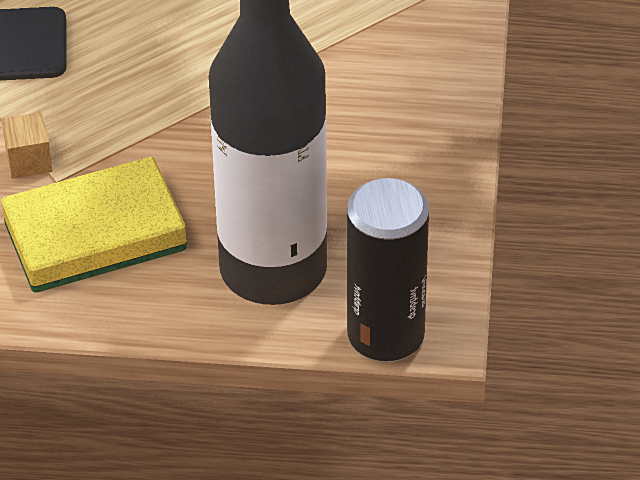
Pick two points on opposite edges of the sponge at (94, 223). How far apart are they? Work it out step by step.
Real size: about 11.6 cm
Endpoints: (14, 246), (173, 201)
Size in pixels = sqrt((173 - 14)^2 + (246 - 201)^2) = 165 px
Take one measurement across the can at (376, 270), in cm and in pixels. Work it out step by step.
Real size: about 5.2 cm
Endpoints: (347, 270), (426, 270)
Size in pixels = 426 - 347 = 79 px
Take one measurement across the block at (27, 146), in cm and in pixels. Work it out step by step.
Real size: about 4.3 cm
Endpoints: (22, 115), (32, 174)
Size in pixels = sqrt((32 - 22)^2 + (174 - 115)^2) = 60 px
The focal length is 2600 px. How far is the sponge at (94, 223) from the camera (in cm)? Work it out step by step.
Distance = focal length * real size / size in pixels = 2600 * 11.6 / 165 = 182.8 cm
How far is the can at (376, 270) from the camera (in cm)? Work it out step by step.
Distance = focal length * real size / size in pixels = 2600 * 5.2 / 79 = 171.1 cm
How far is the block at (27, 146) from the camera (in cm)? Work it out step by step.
Distance = focal length * real size / size in pixels = 2600 * 4.3 / 60 = 186.3 cm
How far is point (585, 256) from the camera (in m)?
3.054
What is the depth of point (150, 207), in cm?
182.7
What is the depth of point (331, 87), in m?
1.942
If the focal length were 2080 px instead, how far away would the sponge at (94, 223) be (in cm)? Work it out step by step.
Distance = focal length * real size / size in pixels = 2080 * 11.6 / 165 = 146.2 cm
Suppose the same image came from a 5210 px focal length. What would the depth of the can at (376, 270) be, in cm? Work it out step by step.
Distance = focal length * real size / size in pixels = 5210 * 5.2 / 79 = 342.9 cm
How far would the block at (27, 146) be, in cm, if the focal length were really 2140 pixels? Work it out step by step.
Distance = focal length * real size / size in pixels = 2140 * 4.3 / 60 = 153.4 cm
